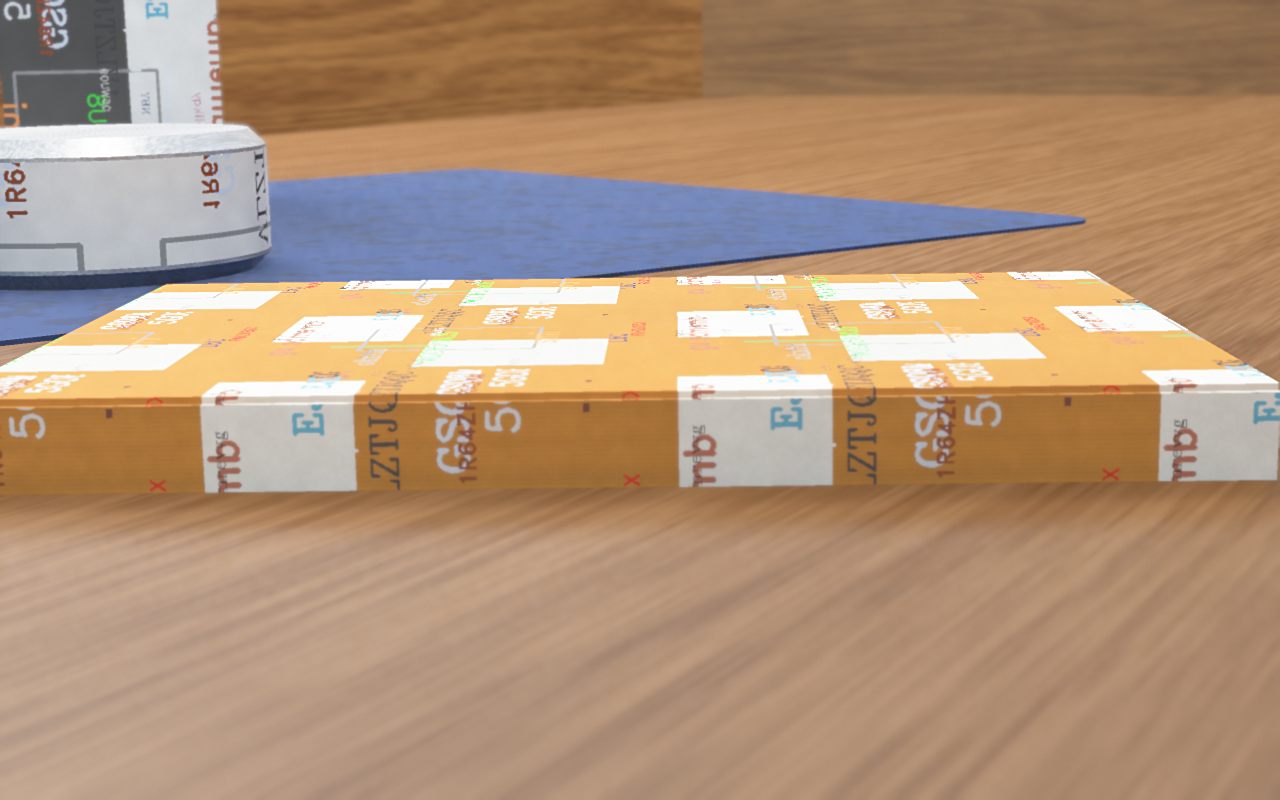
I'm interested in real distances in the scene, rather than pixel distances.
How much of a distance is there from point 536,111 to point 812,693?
4.610 ft

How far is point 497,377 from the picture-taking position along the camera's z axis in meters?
0.265

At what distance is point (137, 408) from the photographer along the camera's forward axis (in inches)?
9.99

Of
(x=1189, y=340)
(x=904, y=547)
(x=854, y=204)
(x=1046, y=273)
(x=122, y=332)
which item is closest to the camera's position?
(x=904, y=547)

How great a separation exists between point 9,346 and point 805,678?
0.813ft

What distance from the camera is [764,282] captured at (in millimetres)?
360

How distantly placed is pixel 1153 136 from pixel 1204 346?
77.5 cm

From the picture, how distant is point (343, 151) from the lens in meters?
1.008

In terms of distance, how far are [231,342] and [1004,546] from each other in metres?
0.132

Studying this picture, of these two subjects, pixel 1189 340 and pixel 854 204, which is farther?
pixel 854 204

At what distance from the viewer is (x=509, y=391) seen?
254 mm

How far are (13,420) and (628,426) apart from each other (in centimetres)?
8.0

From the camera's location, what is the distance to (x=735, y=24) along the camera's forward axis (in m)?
3.868

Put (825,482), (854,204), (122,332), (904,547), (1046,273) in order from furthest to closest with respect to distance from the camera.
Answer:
(854,204)
(1046,273)
(122,332)
(825,482)
(904,547)

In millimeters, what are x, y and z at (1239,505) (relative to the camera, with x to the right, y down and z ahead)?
(74, 13, 240)

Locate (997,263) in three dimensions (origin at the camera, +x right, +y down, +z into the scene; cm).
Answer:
(8.9, -3.4, 48.8)

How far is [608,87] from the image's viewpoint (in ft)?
5.411

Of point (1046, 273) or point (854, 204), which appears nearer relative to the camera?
point (1046, 273)

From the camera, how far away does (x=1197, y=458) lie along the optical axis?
0.828 ft

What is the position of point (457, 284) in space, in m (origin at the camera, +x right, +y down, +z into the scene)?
(-0.034, -0.022, 0.364)

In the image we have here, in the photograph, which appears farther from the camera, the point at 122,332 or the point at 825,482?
the point at 122,332

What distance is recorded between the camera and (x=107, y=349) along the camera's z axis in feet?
0.966

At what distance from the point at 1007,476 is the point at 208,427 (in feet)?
0.341
